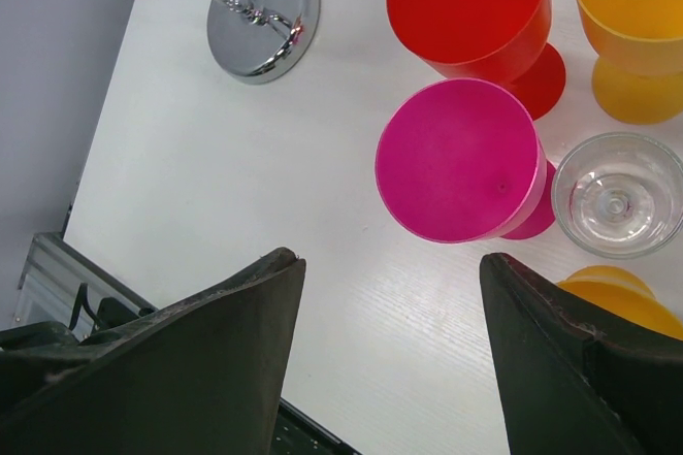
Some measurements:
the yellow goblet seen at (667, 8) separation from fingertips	21.6 centimetres
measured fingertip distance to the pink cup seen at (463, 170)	15.2 centimetres
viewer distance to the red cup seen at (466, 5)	24.0 centimetres
